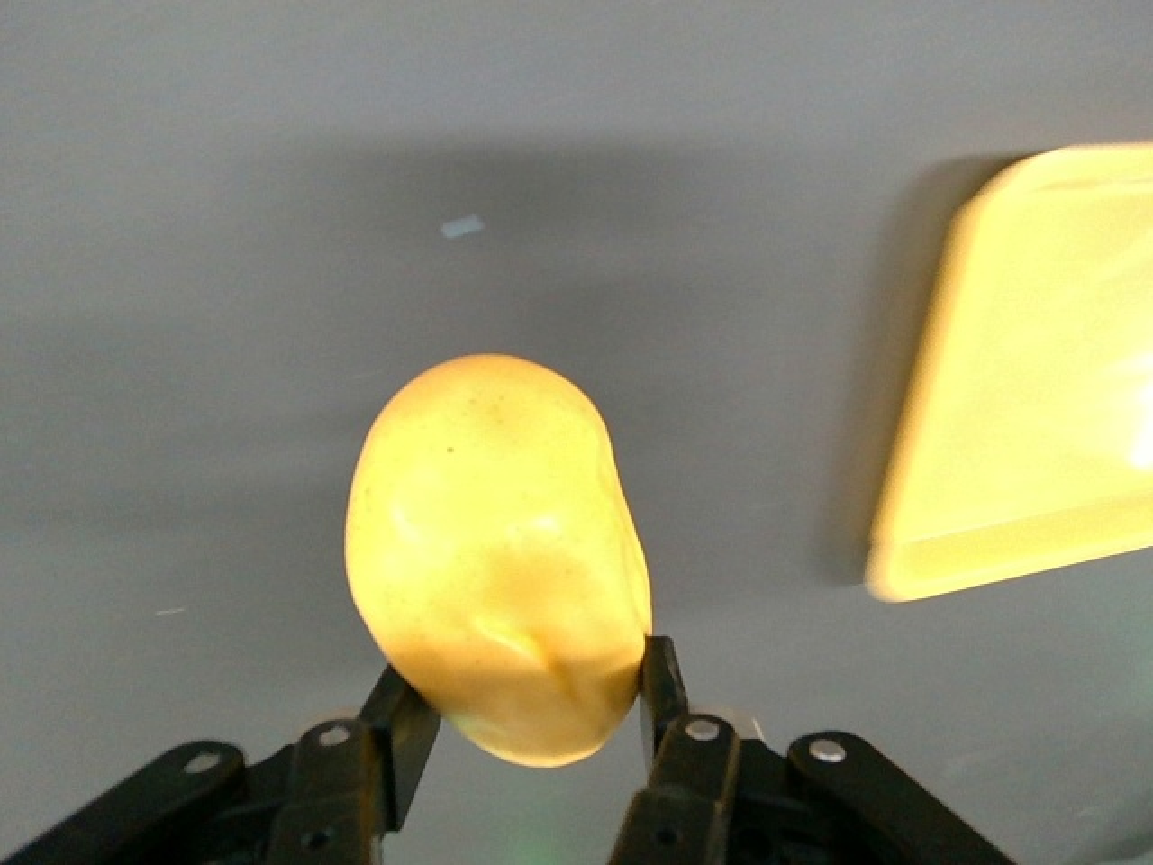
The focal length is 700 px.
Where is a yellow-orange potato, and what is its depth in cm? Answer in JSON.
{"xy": [494, 557], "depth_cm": 12.5}
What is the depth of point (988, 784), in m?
0.666
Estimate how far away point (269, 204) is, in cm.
25.1
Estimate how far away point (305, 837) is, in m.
0.085
